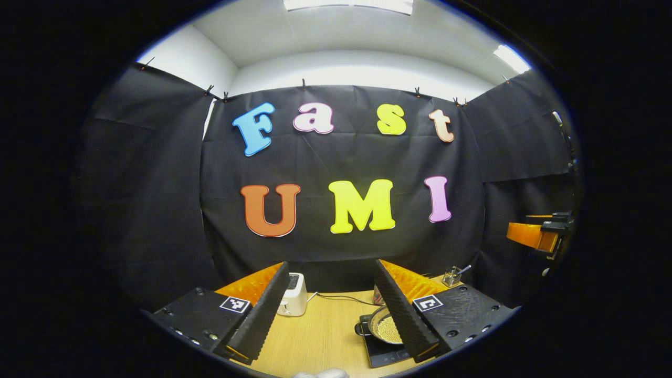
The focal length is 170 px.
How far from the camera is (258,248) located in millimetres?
704

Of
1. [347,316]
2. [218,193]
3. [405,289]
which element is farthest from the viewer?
[218,193]

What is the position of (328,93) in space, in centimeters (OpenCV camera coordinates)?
(-3.0, -57.7, 72.5)

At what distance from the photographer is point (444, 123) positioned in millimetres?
759

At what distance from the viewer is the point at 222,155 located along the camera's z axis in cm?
69.1

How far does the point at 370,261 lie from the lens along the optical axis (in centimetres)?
73.7

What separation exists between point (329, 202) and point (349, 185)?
0.121 metres

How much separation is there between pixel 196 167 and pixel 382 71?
129.9cm

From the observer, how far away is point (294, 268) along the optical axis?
715 millimetres

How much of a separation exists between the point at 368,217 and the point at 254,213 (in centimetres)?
51.8

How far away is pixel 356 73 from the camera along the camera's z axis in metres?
0.811

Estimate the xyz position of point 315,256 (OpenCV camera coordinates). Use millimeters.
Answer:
(-90, 334, 721)

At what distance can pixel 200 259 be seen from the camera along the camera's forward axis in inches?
22.30

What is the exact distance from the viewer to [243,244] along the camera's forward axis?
0.699 m

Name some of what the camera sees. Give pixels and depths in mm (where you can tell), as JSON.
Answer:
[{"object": "pot", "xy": [386, 328]}, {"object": "toaster", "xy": [293, 295], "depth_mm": 455}]

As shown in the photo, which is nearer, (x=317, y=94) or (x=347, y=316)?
(x=347, y=316)

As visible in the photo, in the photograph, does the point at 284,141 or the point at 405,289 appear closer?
the point at 405,289

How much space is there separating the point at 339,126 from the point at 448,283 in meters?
1.022
